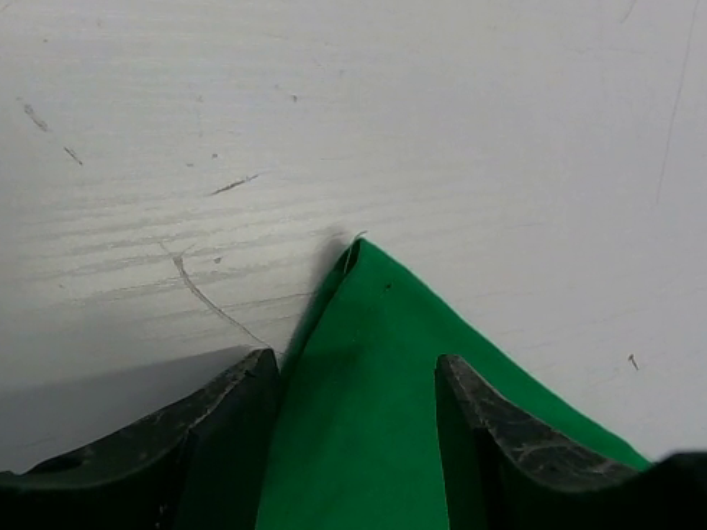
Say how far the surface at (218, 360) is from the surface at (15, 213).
Around 0.056 metres
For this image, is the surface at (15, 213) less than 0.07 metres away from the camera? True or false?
False
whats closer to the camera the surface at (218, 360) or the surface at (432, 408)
The surface at (218, 360)
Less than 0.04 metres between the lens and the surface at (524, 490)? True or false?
False
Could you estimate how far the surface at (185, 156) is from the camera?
Around 0.142 metres
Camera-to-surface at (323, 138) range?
Around 0.163 metres
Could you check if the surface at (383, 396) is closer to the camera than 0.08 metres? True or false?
False
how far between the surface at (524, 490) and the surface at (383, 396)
Around 0.115 metres
